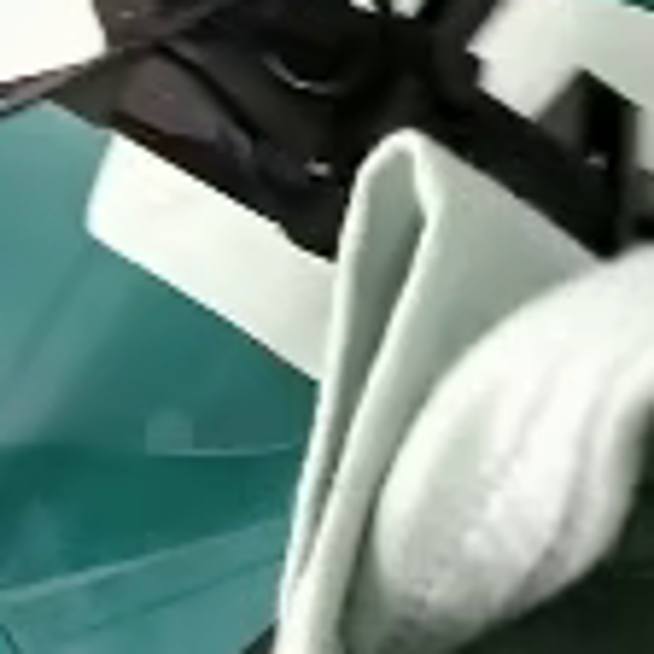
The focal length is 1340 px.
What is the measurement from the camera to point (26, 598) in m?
0.637

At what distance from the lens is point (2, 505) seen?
0.652 meters

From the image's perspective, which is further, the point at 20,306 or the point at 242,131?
the point at 20,306

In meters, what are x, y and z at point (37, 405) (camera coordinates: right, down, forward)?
(-0.140, 0.038, 0.642)

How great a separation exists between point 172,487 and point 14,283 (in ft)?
0.484

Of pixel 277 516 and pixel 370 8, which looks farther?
pixel 277 516

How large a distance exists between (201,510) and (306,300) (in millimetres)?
104

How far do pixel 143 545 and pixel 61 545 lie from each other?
5.5 centimetres

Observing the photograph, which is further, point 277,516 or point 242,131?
point 277,516

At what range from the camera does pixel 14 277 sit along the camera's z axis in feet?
2.166

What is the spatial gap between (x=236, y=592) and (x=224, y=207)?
0.541ft

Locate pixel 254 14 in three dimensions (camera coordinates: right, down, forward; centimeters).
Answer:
(-1.8, -7.4, 32.6)

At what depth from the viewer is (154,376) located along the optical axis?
597 millimetres

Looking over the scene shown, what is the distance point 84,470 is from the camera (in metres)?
0.619

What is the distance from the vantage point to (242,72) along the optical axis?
330 mm

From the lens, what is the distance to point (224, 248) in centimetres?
57.8

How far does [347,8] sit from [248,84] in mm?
32

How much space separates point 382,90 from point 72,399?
0.330 metres

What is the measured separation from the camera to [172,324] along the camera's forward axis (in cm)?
59.2

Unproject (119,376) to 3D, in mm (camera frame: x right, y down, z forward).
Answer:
(-95, 23, 610)

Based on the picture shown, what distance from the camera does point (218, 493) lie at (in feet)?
1.861
